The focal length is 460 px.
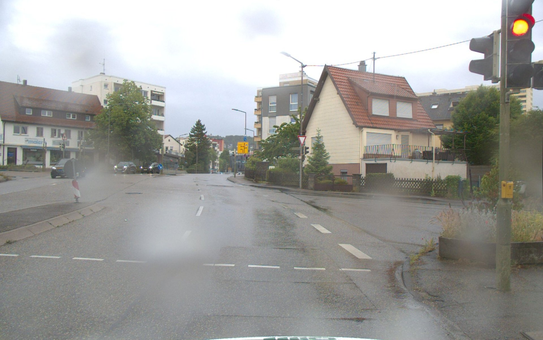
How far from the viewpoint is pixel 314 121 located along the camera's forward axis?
125ft

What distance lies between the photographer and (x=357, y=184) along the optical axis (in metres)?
28.9

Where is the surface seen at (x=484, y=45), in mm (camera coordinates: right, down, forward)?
(2630, -1461, 5750)

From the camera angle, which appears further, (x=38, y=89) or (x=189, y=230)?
(x=38, y=89)

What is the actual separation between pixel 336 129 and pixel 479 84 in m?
15.2

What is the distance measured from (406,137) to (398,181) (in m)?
8.61

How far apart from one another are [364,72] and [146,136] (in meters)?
47.7

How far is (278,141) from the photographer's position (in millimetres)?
42599

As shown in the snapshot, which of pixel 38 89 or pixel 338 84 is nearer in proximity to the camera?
pixel 338 84

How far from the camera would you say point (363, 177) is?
32.7 metres

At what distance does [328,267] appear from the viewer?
23.2 feet

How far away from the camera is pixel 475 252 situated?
6.93 meters

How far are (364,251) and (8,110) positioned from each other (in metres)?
74.0

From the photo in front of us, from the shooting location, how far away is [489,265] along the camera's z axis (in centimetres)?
665

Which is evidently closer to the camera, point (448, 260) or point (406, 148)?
point (448, 260)

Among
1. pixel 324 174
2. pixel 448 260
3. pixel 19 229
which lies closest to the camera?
pixel 448 260

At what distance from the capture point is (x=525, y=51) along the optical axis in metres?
5.27

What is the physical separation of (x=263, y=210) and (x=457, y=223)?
824 cm

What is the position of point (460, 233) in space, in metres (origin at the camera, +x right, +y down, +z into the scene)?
(3.01, 1.02, 7.42)

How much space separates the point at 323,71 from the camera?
36.1m

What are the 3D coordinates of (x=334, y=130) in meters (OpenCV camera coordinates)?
(4.53, -2.75, 35.52)

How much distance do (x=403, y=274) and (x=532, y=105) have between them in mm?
28949

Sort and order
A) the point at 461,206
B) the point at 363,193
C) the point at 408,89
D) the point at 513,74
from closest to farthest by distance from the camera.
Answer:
1. the point at 513,74
2. the point at 461,206
3. the point at 363,193
4. the point at 408,89
